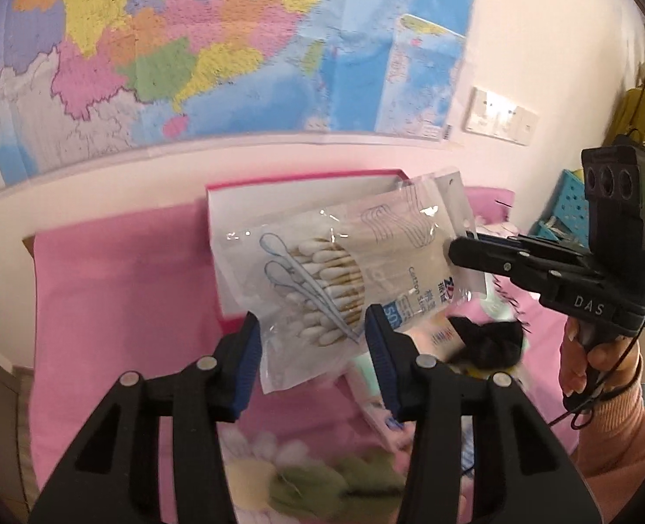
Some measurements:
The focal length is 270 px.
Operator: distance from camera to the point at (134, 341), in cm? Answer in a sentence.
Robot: The point at (134, 341) is at a depth of 25.1 cm.
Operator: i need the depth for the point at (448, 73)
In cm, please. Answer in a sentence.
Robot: The z-distance from the camera to the point at (448, 73) is 29.6 cm.
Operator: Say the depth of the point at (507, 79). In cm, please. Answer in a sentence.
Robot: The point at (507, 79) appears at a camera distance of 31.5 cm.
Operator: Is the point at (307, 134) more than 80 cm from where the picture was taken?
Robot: No
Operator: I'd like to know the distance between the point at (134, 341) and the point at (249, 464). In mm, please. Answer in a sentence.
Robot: The 3D distance between the point at (134, 341) and the point at (249, 464) comes to 190 mm.
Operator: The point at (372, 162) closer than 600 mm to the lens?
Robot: Yes
